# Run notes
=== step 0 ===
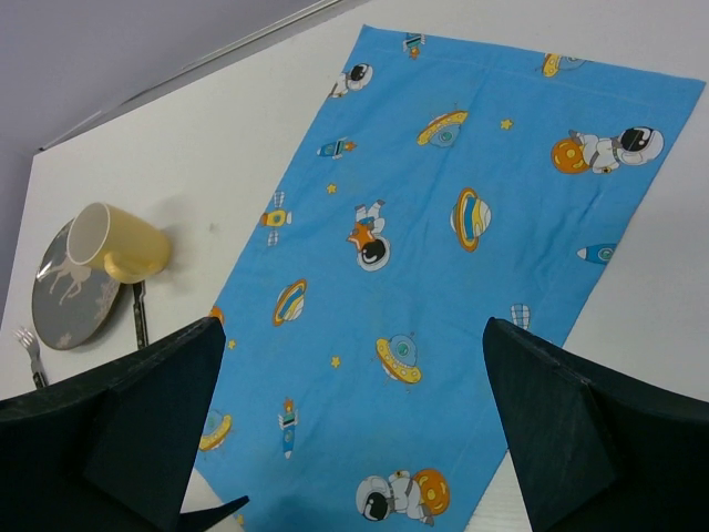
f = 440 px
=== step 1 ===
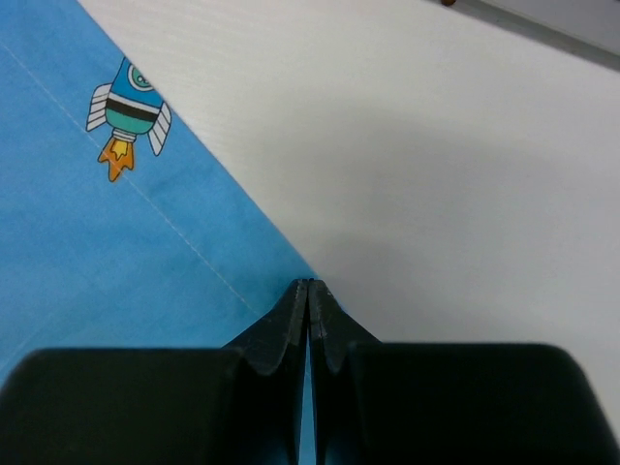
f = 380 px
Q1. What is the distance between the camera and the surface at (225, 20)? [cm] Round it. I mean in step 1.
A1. That's 13cm.

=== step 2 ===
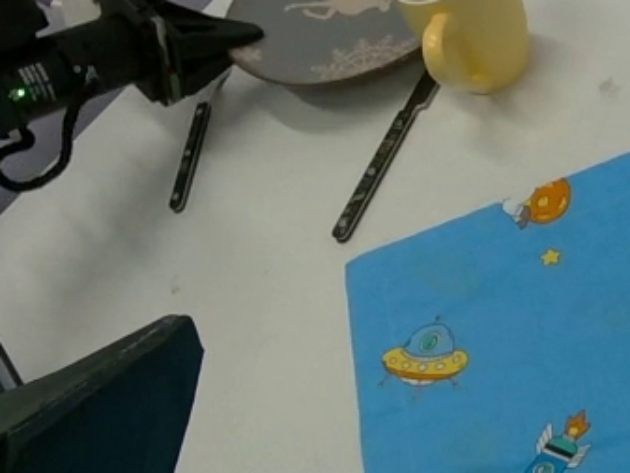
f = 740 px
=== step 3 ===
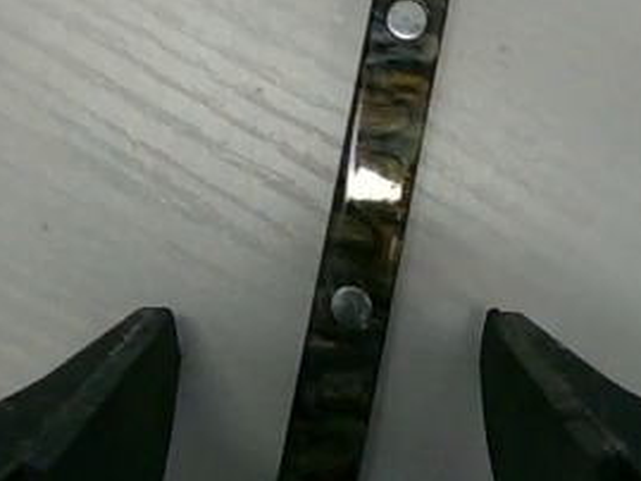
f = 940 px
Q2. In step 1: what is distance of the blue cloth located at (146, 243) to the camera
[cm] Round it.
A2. Around 14cm.

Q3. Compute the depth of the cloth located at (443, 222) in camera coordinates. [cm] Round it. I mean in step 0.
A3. Maybe 42cm.

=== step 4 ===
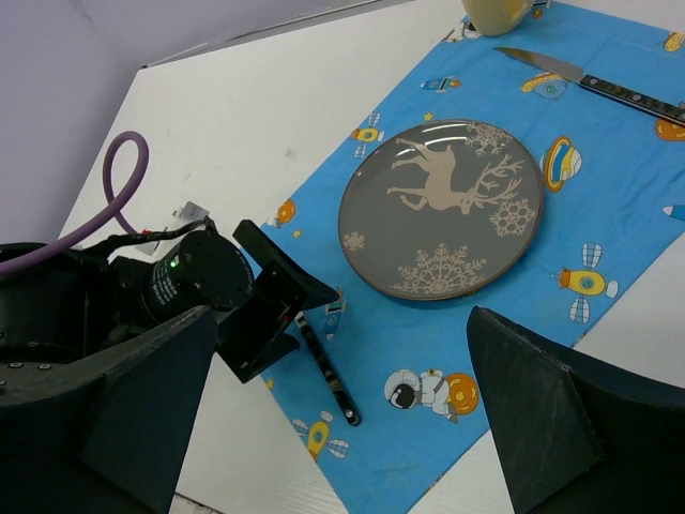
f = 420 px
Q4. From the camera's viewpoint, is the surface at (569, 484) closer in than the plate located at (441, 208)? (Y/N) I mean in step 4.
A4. Y

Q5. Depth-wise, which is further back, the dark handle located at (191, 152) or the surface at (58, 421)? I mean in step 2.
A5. The dark handle located at (191, 152).

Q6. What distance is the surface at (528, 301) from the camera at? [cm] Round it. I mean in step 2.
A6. Looks like 42cm.

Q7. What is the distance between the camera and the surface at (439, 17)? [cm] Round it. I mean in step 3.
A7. 15cm.

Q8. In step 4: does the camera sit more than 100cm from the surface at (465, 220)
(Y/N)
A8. N

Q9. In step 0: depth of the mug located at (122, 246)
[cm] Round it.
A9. I'd say 51cm.

